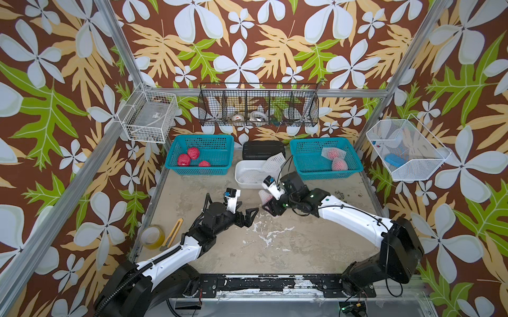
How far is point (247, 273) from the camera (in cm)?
80.1
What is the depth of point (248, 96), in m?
0.951
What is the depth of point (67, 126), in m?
0.562
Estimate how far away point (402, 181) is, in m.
0.876
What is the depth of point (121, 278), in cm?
42.3
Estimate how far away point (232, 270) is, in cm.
80.6
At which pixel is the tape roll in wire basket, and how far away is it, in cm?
(237, 117), 97.9 cm
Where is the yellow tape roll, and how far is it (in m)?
(153, 237), 0.879 m
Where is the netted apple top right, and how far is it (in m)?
(332, 153), 1.133 m
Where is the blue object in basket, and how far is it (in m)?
(391, 159), 0.807 m
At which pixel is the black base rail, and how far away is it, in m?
(237, 284), 0.766 m
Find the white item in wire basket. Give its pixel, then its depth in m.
(256, 115), 1.012 m
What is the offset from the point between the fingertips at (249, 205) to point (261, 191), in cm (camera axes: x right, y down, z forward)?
5.1, -5.9, 2.1
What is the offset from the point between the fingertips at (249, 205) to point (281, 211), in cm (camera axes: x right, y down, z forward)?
12.2, 0.7, -7.6
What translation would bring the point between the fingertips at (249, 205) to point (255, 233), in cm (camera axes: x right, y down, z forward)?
2.6, 14.4, 8.2
